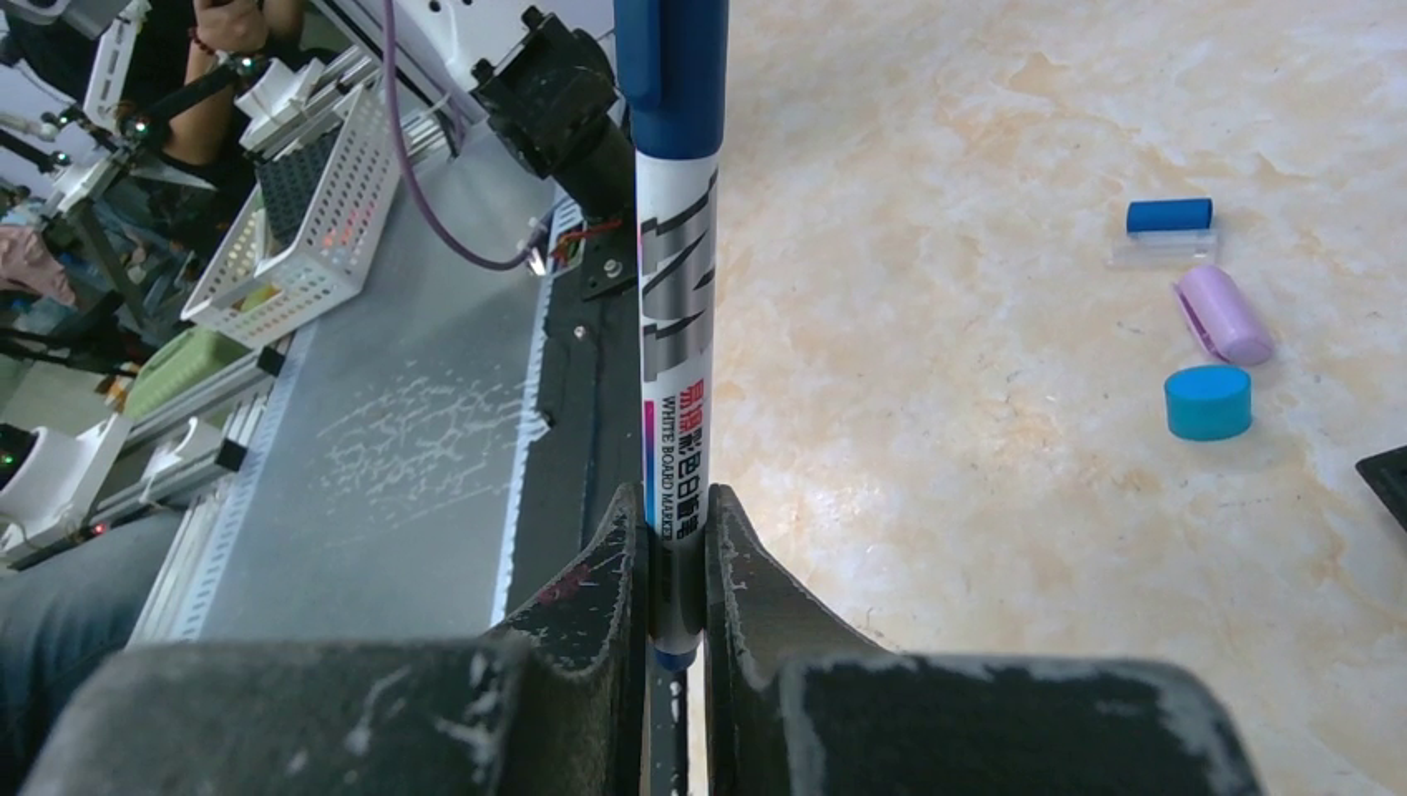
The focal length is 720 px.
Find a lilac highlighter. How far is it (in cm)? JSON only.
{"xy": [1228, 330], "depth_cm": 26.8}
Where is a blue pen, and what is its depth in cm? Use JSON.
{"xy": [671, 32], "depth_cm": 7.3}
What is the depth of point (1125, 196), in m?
0.344
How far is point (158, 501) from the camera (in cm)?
74.7
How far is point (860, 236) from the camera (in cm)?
42.5
